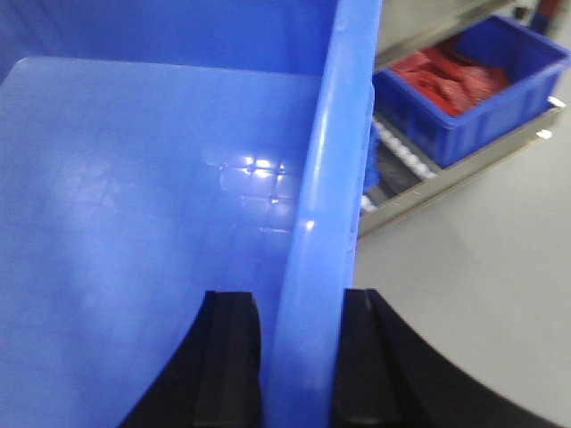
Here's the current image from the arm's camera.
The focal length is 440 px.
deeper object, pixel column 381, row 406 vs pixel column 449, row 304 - pixel column 449, row 304
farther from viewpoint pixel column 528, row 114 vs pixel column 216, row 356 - pixel column 528, row 114
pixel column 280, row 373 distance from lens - 10 centimeters
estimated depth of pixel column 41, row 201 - 32 centimeters
